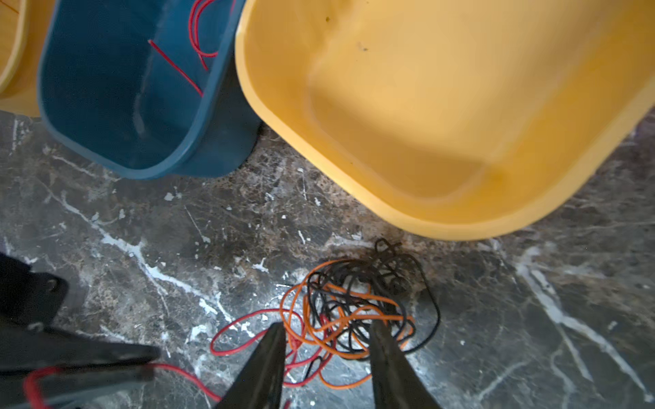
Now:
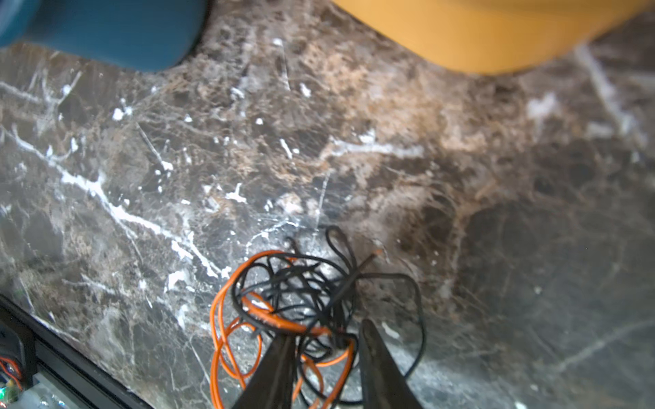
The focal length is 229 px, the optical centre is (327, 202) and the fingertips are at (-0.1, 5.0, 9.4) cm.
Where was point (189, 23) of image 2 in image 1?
[241, 150]
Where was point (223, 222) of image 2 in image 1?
[248, 286]
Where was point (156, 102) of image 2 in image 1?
[203, 193]
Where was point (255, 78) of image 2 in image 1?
[283, 189]
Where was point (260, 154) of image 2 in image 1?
[282, 239]
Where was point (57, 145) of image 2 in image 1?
[104, 212]
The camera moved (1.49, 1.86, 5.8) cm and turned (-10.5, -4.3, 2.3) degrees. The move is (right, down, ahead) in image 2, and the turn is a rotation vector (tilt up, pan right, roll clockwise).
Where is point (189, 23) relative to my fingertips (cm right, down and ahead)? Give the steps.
Match in image 1: (241, 150)
Lens distortion: small
Corrected for the turn = (241, 150) rotated by (10.5, 4.3, -2.3) degrees = (253, 109)
Shift in y = 109 - 23 = 86 px
Pixels from centre = 109 - 202 = -93 px
Depth = (focal length * move down - pixels from centre * move ahead) / shift = (229 * 1.86 - (-93) * 5.8) / 86 = (425.94 - (-539.4)) / 86 = 965.34 / 86 = 11.2 cm
Right of the camera ~ -6.8 cm
Down from the camera ~ -8.2 cm
Offset = (right, down, depth) - fingertips = (-6.8, -8.2, 11.2) - (-0.1, 5.0, 9.4) = (-6.7, -13.2, 1.8) cm
Between the fingers? no
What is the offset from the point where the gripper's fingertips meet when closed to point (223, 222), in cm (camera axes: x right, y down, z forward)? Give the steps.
Match in image 1: (248, 286)
Lens distortion: small
Corrected for the turn = (248, 286) rotated by (10.5, 4.3, -2.3) degrees = (272, 242)
Shift in x = 272 - 223 = 49 px
Pixels from centre = 272 - 327 = -55 px
Depth = (focal length * move right - pixels from centre * move ahead) / shift = (229 * 1.49 - (-55) * 5.8) / 49 = (341.21 - (-319)) / 49 = 660.21 / 49 = 13.5 cm
Right of the camera = (x - centre x) * depth / focal length = (223 - 327) * 13.5 / 229 = -6.1 cm
Down from the camera = (y - centre y) * depth / focal length = (222 - 202) * 13.5 / 229 = 1.2 cm
Offset = (right, down, depth) - fingertips = (-6.1, 1.2, 13.5) - (-0.1, 5.0, 9.4) = (-6.0, -3.8, 4.1) cm
Between the fingers? no
